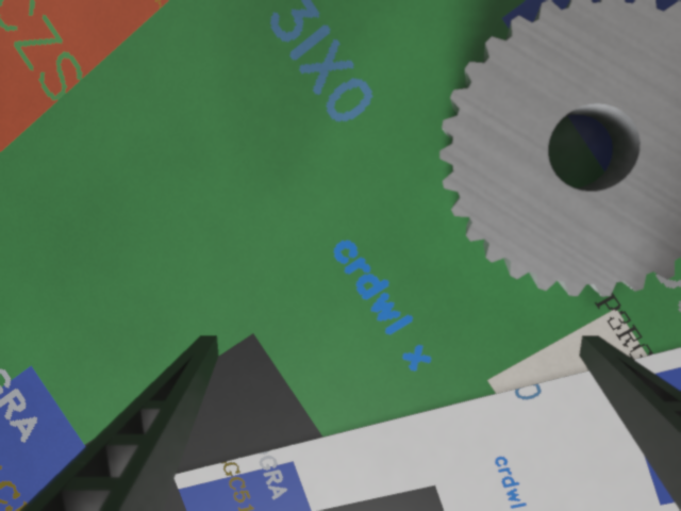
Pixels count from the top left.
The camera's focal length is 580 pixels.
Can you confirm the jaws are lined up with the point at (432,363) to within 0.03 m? Yes
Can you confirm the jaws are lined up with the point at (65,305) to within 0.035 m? No
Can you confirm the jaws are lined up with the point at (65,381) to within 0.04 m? No
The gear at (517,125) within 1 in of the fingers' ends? No
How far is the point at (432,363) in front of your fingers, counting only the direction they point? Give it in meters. 0.011
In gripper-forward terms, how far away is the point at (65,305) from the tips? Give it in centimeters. 3.1
